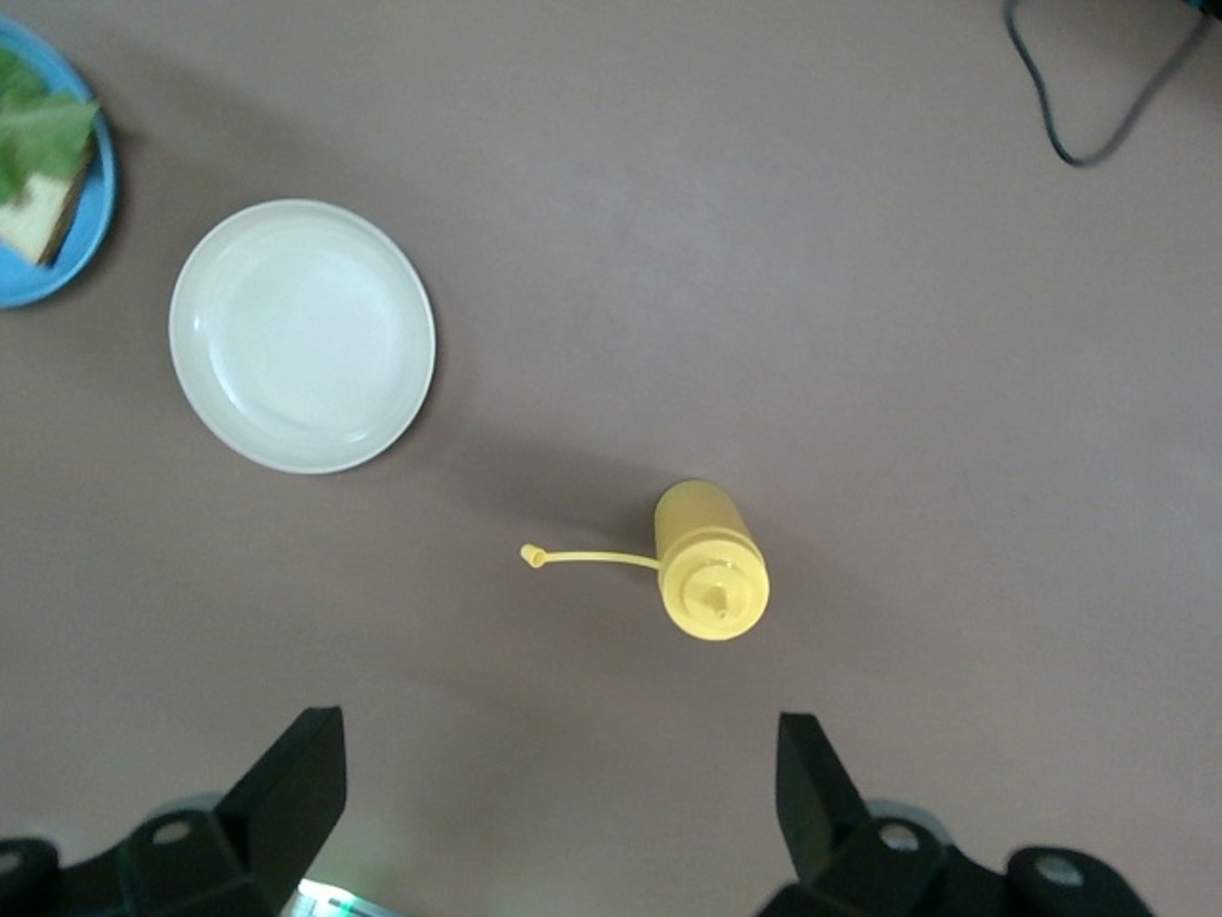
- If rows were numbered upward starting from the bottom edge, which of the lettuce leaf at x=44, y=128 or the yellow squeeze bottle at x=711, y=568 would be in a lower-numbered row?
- The yellow squeeze bottle.
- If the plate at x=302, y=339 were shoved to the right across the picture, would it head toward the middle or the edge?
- The middle.
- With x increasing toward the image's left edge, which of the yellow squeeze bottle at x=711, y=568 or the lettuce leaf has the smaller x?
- The yellow squeeze bottle.
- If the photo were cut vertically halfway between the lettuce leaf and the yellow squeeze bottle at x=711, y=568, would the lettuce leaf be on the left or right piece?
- Left.
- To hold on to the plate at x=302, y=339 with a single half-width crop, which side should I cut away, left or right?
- Right.
